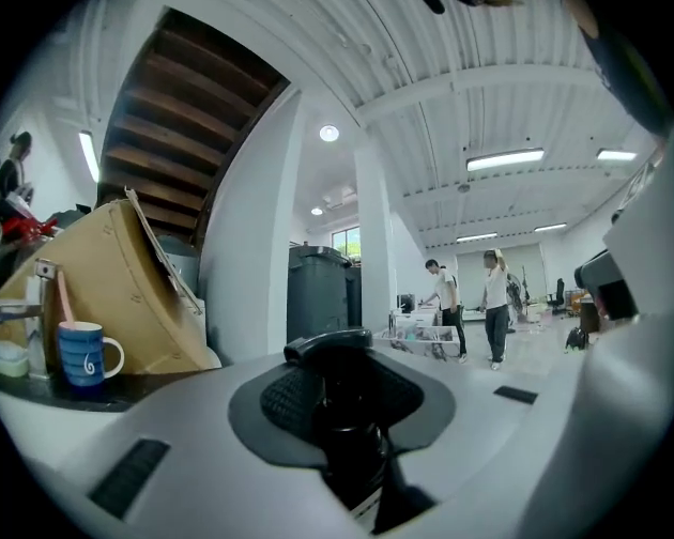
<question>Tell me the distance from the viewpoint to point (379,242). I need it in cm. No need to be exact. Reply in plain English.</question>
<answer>Point (379,242) sits 129 centimeters from the camera.</answer>
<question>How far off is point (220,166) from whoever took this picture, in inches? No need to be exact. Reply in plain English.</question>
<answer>From the lens, point (220,166) is about 47 inches away.</answer>
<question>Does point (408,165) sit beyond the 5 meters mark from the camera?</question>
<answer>no</answer>
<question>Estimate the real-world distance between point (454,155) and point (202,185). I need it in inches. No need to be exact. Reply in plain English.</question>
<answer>The actual distance between point (454,155) and point (202,185) is close to 123 inches.</answer>
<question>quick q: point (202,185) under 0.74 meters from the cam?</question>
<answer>no</answer>
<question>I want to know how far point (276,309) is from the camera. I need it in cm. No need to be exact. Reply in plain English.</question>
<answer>Relative to the camera, point (276,309) sits at a depth of 64 centimeters.</answer>
